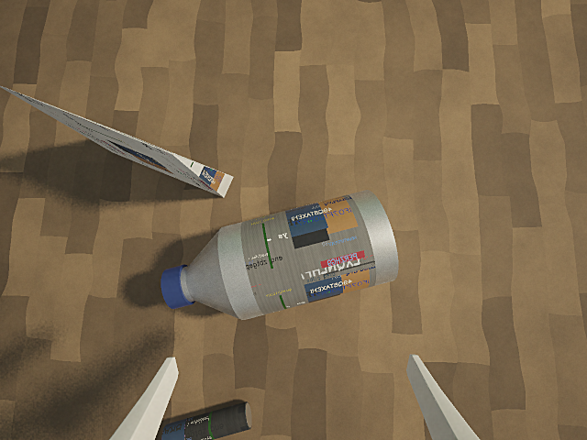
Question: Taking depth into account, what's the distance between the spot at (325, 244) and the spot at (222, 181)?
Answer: 0.109 meters

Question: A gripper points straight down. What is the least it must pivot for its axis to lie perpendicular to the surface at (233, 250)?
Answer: 22 degrees

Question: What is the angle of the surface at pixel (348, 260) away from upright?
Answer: 70 degrees

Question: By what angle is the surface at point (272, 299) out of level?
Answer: 43 degrees

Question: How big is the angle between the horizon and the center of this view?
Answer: 81 degrees

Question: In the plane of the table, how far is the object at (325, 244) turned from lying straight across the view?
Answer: 14 degrees

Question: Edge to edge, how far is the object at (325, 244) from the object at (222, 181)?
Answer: 0.033 meters

